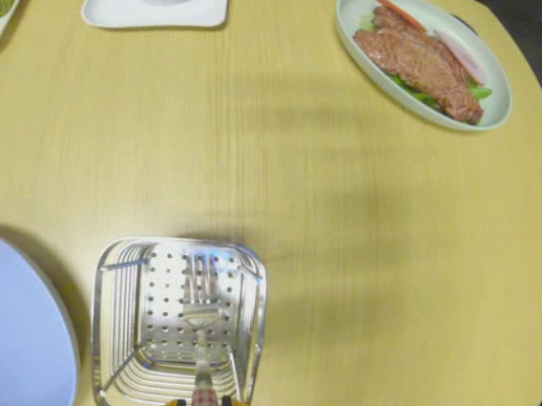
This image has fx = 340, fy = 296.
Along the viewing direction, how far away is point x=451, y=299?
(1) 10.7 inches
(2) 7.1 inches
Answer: 1
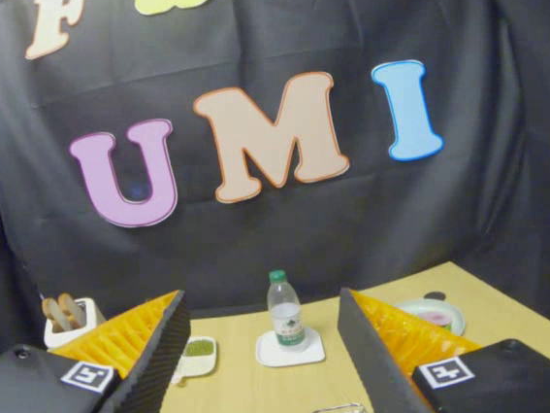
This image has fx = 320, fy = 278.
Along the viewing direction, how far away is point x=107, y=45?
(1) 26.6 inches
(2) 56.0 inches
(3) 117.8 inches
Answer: 1
